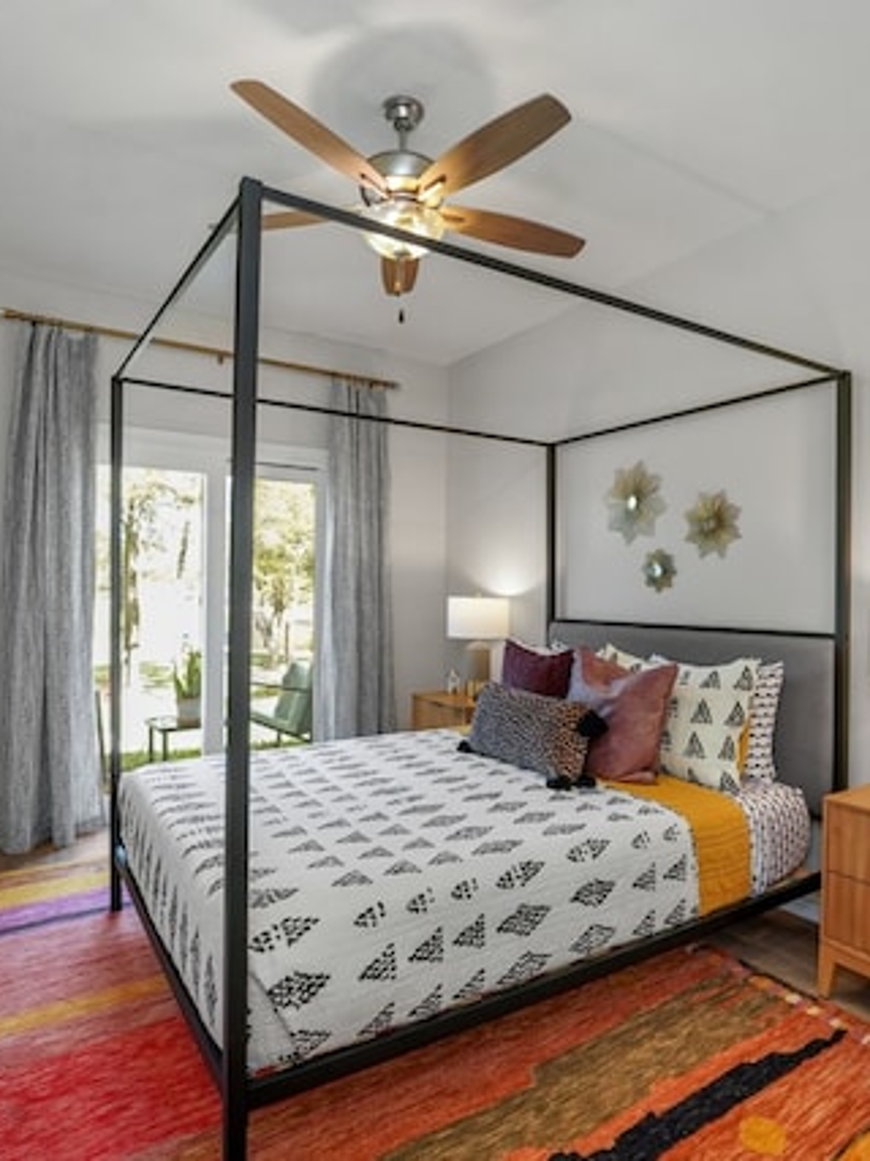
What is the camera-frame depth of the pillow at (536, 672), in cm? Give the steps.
Edge pixels: (501, 662), (571, 675)
Real span across the line of sight ≈ 31.0 cm
Span in pixels = √((571 − 501)² + (675 − 662)²) = 71 px
Focal length ≈ 770 px
Depth = focal length × real span ÷ span in pixels = 770 × 31.0 ÷ 71 = 336.2 cm
